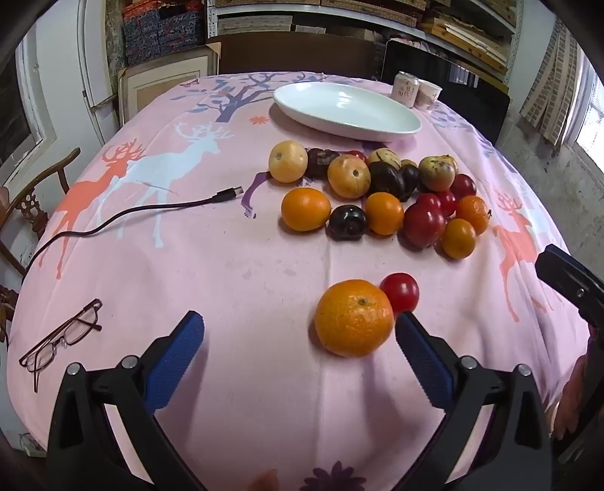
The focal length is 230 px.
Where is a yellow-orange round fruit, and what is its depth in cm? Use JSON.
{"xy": [305, 207], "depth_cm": 17.7}
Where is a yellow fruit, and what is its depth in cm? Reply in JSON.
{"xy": [288, 159], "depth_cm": 21.1}
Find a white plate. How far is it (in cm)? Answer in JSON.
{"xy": [357, 113], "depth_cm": 36.6}
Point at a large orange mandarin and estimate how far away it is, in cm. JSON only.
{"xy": [353, 316], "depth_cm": 11.6}
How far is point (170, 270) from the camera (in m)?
0.161
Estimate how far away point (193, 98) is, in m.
0.400
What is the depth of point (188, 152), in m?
0.258
